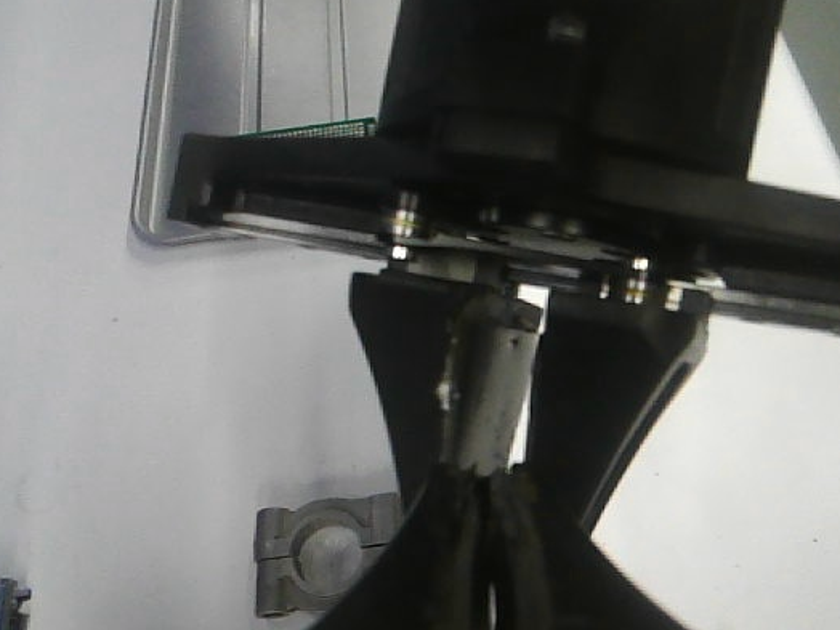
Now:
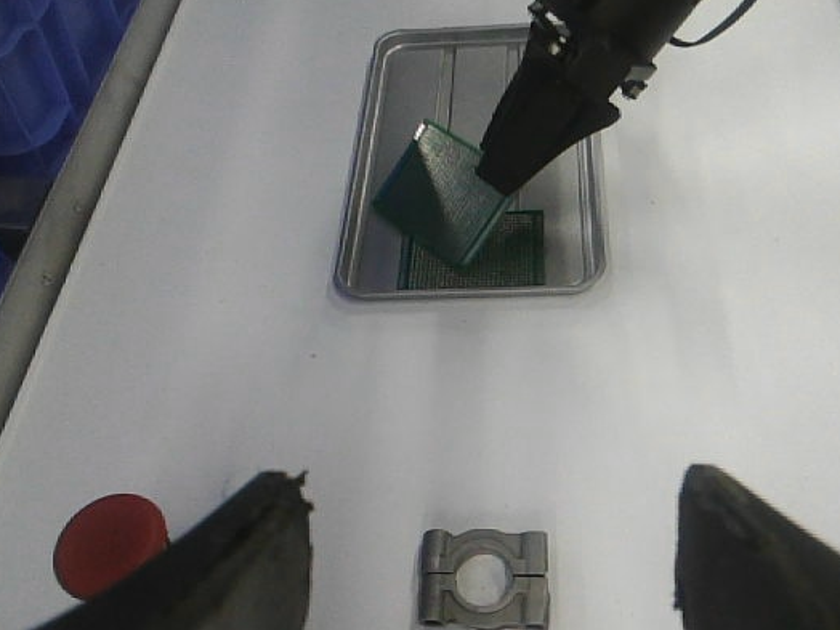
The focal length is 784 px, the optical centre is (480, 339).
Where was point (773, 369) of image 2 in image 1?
hidden
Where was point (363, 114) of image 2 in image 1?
[154, 23]
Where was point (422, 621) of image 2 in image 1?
[260, 614]
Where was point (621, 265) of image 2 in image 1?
hidden
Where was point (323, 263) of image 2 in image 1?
[119, 207]
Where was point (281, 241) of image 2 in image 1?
[67, 185]
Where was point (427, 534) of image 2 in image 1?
[260, 514]
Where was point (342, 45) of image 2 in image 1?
out of view
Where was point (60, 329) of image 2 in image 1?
out of view
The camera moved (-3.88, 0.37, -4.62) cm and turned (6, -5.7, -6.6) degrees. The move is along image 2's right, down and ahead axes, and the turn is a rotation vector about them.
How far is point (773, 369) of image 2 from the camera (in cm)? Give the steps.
In image 1: hidden, so can't triangulate
Depth ~ 38.3 cm
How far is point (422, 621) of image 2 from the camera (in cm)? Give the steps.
In image 1: (260, 614)
Lens distortion: small
With the camera's turn undone = (260, 614) rotated by (-6, 5.7, 6.6) degrees = (300, 678)
Parallax in x = 300 - 422 = -122 px
Pixels from centre = 300 - 480 = -180 px
Depth = (focal length * move right - pixels from centre * move ahead) / parallax = (784 * (-3.88) - (-180) * (-4.62)) / (-122) = (-3041.92 - 831.6) / (-122) = -3873.52 / (-122) = 31.8 cm
